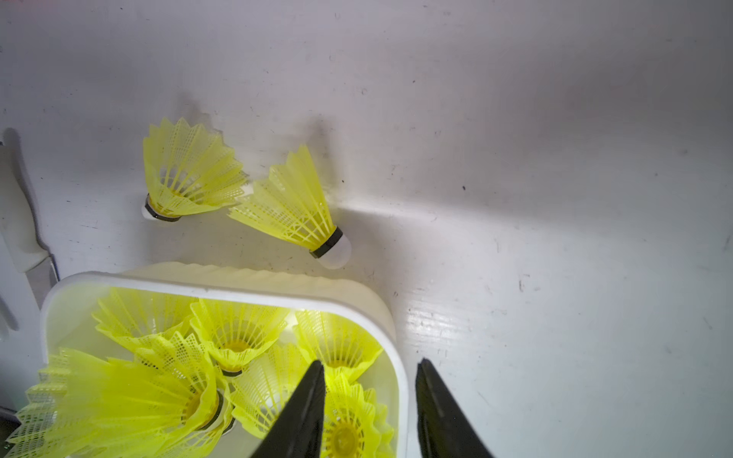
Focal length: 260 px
What's the distance between point (x=424, y=410) and point (x=659, y=343)?
[a] 206 millimetres
[b] 114 millimetres
a
Is point (x=218, y=313) more distant from the camera than 89 millimetres?
[a] No
[b] Yes
b
Let me know the depth of point (x=424, y=410).
[a] 87 millimetres
[b] 127 millimetres
a
distance from camera to point (x=659, y=343)?
[a] 177 millimetres
[b] 101 millimetres
a
How far back from the lens is point (x=176, y=99)?
[a] 200 millimetres
[b] 124 millimetres
a
